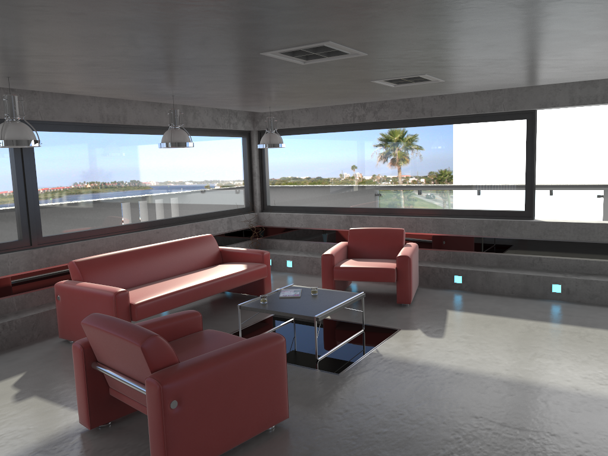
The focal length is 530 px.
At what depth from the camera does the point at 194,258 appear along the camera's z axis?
7129 millimetres

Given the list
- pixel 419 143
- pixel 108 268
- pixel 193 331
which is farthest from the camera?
pixel 419 143

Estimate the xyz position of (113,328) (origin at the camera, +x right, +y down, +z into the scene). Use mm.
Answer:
(-1216, 641, 3354)

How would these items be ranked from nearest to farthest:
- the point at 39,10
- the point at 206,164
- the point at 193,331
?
the point at 39,10 < the point at 193,331 < the point at 206,164

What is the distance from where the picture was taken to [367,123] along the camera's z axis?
842cm

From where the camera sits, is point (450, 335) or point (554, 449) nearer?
point (554, 449)

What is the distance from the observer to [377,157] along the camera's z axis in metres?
8.48

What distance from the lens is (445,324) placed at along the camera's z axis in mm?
5936

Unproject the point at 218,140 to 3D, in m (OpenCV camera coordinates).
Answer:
(-1.46, -1.49, 8.94)

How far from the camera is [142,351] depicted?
311 centimetres

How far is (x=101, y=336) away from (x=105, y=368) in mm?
271

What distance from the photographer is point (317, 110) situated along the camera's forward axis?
876 centimetres

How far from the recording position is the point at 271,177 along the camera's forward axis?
9.67 meters

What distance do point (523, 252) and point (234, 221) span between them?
15.3 feet

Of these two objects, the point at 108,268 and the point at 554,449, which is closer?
the point at 554,449

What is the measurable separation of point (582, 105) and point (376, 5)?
17.2 ft

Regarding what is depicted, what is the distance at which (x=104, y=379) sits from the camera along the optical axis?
3.79 meters

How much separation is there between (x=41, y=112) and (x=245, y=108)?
258 cm

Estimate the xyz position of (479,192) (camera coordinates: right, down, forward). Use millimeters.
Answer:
(2563, -516, 7693)

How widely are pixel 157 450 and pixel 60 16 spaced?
2427mm

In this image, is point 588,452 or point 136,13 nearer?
point 136,13

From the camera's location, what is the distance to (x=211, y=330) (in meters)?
4.37

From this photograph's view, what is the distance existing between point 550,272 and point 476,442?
4.18m
